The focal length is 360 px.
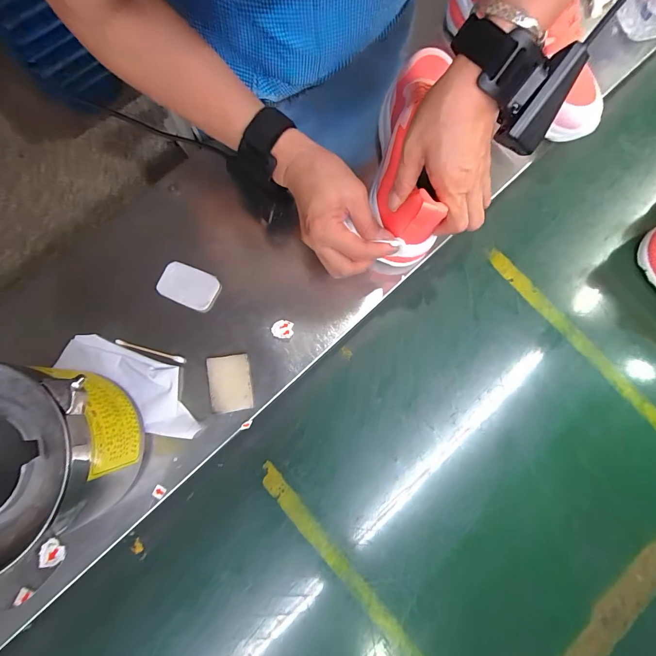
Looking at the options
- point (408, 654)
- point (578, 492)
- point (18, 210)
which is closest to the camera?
point (408, 654)

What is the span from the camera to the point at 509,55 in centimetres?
23.2

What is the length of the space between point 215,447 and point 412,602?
0.801ft

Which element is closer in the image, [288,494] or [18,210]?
[288,494]

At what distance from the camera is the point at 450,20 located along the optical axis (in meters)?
0.437

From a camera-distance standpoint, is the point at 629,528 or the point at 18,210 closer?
the point at 629,528

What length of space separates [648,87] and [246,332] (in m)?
0.604

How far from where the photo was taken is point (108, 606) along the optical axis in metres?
0.336

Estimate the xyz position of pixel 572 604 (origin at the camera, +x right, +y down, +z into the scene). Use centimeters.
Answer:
(23.7, 26.8, 34.6)

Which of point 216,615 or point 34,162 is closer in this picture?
point 216,615

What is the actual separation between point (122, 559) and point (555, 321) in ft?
1.688

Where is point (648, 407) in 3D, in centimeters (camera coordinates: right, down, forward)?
(34.6, 8.6, 38.6)

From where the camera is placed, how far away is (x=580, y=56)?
0.254m

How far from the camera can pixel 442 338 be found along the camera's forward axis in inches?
15.62

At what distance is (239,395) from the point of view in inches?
13.60

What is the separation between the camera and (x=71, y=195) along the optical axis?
117.9cm

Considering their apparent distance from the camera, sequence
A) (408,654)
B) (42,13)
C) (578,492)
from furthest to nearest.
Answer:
1. (42,13)
2. (578,492)
3. (408,654)

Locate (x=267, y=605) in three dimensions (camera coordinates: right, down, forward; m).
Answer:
(-0.059, 0.271, 0.349)

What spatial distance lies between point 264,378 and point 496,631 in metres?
0.330

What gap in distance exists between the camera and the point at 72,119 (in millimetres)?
1234

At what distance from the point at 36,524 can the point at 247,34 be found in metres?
0.462

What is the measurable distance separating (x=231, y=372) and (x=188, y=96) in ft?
0.798

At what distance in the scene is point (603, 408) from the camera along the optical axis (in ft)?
1.279
